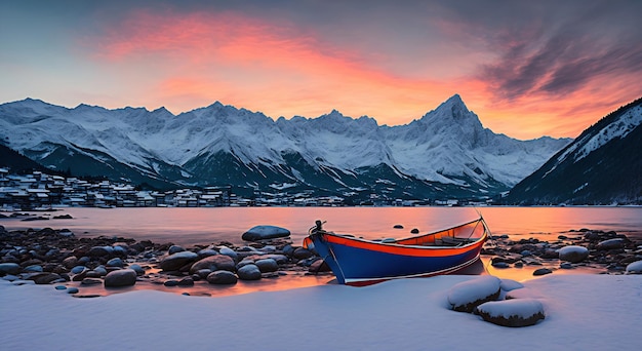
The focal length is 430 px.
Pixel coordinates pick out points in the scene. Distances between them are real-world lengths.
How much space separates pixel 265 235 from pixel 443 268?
28253 mm

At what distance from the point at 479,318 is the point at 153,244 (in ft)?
107

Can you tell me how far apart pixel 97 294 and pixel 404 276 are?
13.0 metres

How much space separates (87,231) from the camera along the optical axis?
189ft

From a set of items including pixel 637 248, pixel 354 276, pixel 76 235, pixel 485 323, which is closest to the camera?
pixel 485 323

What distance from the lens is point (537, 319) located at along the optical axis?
11.9 meters

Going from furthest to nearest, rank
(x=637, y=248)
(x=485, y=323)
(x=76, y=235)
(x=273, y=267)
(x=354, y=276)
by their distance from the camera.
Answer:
(x=76, y=235) → (x=637, y=248) → (x=273, y=267) → (x=354, y=276) → (x=485, y=323)

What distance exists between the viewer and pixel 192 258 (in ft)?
79.2

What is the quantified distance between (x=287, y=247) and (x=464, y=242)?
42.6ft

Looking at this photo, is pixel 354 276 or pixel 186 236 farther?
pixel 186 236

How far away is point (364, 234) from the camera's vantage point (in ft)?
193

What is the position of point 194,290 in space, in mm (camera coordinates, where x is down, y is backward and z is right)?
(4978, -18344, -5465)

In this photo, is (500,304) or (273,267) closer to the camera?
(500,304)

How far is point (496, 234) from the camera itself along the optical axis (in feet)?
192

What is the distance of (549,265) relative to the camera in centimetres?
2652

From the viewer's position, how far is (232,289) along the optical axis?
18.7 m

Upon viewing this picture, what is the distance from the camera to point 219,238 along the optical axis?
164 ft

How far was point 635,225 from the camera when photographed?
75625 millimetres

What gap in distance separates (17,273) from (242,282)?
11103mm

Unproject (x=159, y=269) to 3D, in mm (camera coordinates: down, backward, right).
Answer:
(5404, -24484, -9303)

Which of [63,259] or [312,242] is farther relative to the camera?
[63,259]

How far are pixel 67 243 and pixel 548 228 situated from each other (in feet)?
229

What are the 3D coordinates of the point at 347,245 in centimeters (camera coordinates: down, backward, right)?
(302, -1825, 112)
